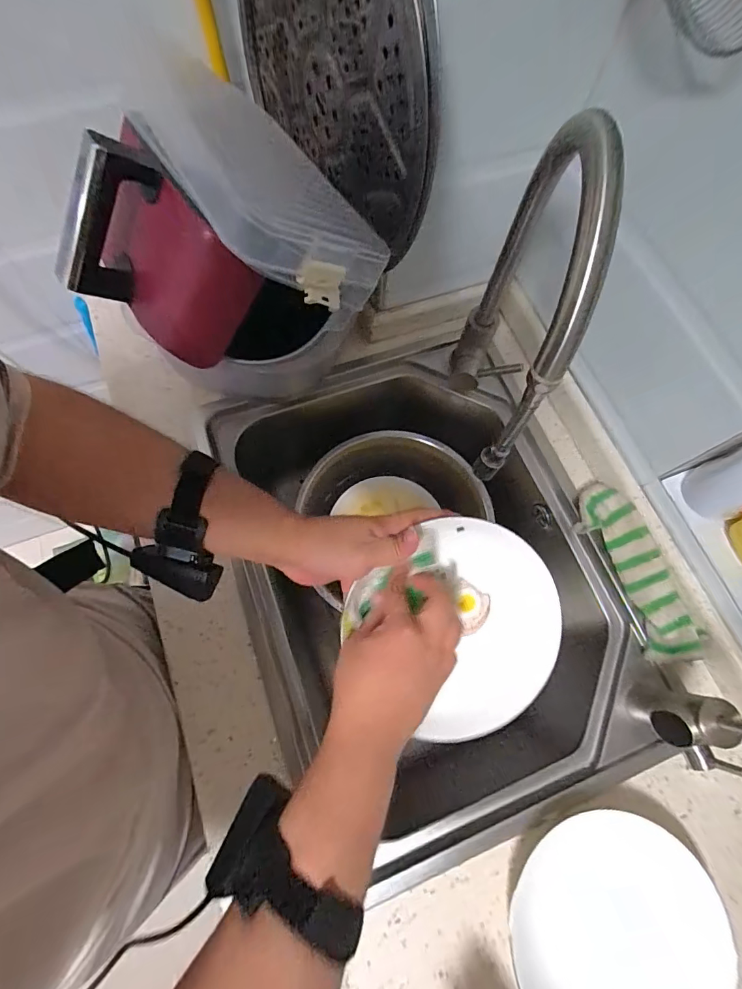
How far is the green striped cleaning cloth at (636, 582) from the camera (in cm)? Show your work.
Edges: (590, 484), (686, 659)
Real size ≈ 24.2 cm
Size in pixels = √((686 − 590)² + (659 − 484)²) = 200 px
Focal length ≈ 430 px
Distance = focal length × real size / size in pixels = 430 × 24.2 / 200 = 52.0 cm
